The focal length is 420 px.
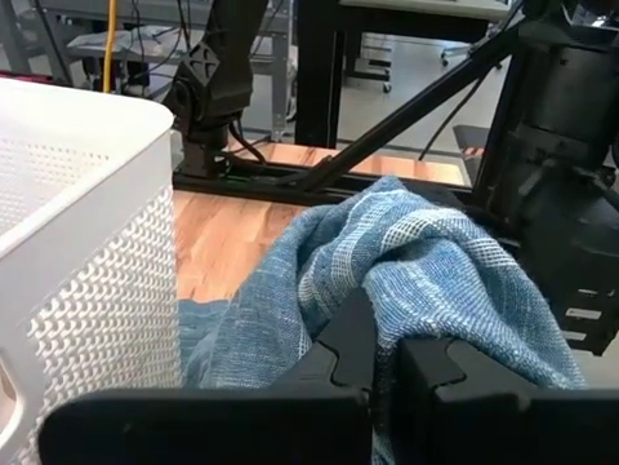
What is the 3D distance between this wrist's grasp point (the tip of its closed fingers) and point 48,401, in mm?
116

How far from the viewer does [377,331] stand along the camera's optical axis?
0.267ft

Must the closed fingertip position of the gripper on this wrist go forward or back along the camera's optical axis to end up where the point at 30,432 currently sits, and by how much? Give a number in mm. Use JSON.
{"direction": "forward", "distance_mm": 31}

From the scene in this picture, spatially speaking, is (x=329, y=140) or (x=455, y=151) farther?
(x=455, y=151)

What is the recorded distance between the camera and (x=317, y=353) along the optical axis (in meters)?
0.069

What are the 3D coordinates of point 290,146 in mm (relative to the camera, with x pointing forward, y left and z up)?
(682, 29, 139)

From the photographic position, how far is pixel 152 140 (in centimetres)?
16.0

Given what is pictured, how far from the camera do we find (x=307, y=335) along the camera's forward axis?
122 mm

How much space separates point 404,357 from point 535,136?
0.232m

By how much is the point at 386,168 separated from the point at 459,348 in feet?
1.913

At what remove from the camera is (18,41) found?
91.16 inches

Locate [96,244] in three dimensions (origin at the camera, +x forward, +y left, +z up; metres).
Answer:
(0.144, 0.071, -0.004)

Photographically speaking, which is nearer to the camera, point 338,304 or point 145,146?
point 338,304

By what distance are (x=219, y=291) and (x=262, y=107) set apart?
2212 millimetres

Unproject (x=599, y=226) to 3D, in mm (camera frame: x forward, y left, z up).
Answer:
(228, -166, 3)

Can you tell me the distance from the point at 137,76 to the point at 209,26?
9.272ft

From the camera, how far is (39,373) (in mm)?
136

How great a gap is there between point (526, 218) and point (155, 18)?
2.271 metres

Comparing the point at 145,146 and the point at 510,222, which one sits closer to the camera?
the point at 145,146

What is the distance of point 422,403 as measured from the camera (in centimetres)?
6.3

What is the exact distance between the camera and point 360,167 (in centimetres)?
62.3

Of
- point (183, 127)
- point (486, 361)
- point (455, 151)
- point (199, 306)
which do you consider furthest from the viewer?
point (455, 151)

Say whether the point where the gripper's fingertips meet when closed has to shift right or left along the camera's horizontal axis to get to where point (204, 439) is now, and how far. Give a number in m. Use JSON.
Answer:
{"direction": "left", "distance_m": 0.026}

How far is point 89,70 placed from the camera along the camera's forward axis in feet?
9.099

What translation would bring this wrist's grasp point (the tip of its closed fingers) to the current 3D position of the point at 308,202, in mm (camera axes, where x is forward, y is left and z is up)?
(430, 17, 59)

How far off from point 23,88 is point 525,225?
0.920 feet

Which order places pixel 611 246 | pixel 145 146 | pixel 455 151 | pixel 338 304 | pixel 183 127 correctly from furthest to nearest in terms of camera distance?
1. pixel 455 151
2. pixel 183 127
3. pixel 611 246
4. pixel 145 146
5. pixel 338 304
